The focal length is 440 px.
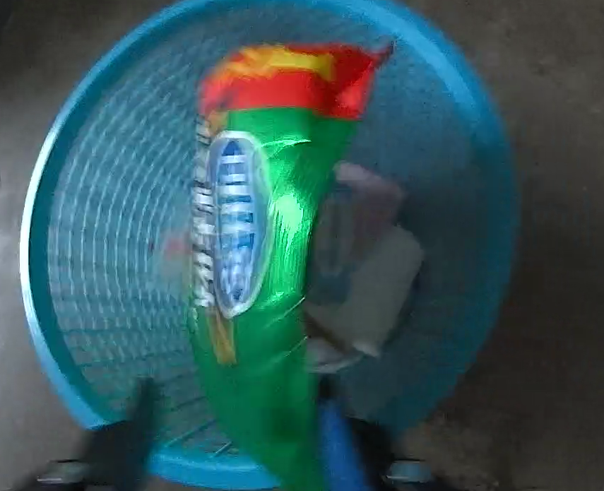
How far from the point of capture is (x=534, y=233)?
362 millimetres

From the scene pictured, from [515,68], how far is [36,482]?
1.625 feet

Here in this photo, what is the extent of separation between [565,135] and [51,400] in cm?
66.6

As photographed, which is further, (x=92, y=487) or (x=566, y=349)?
(x=566, y=349)

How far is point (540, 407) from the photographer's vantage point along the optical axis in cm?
32.9

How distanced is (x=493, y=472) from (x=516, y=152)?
0.295 meters

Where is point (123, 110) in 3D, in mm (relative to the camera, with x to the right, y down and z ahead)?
(-106, -84, 240)

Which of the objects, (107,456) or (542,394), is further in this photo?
(542,394)

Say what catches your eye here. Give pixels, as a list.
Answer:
- blue mesh basket (101, 215)
- green foil wrapper (263, 258)

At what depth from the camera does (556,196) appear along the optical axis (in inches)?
14.28

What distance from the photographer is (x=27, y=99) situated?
605 mm

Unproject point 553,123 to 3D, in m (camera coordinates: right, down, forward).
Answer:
(0.257, -0.127, 0.376)

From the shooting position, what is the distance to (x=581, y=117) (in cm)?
36.9

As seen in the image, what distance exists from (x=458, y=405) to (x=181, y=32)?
358 mm

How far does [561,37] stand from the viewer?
1.279ft

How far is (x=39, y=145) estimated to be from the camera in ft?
1.854

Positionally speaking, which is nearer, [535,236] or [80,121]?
[80,121]

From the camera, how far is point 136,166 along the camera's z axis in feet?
0.822
